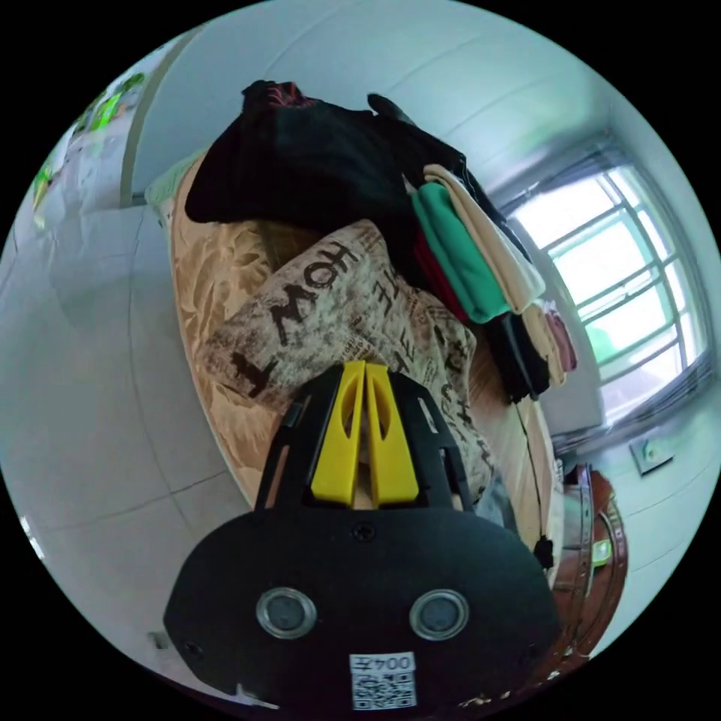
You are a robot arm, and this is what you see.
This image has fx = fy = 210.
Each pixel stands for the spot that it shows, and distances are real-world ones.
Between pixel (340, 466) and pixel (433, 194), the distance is 42.8 cm.
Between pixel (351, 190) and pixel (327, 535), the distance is 30.1 cm.
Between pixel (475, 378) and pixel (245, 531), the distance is 50.2 cm.
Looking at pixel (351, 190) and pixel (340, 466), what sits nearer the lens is pixel (340, 466).
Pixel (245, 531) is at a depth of 4.3 cm.
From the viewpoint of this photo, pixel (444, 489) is 6.1 cm away.
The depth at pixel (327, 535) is 4.4 cm.
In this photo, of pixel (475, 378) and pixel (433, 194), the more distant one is pixel (475, 378).
